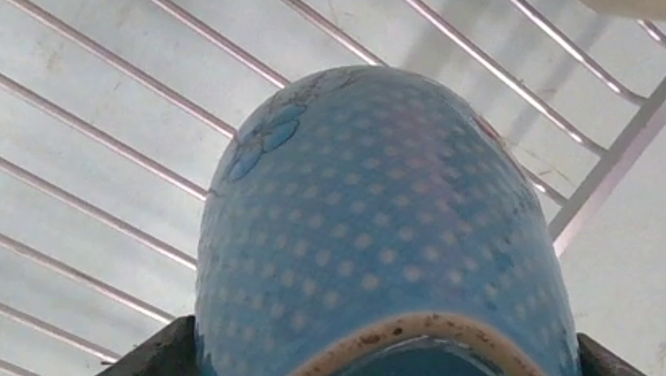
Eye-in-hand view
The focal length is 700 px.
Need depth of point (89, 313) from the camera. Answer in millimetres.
298
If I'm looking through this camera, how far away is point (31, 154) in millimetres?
275
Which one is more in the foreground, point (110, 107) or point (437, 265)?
point (437, 265)
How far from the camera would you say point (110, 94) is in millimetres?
273
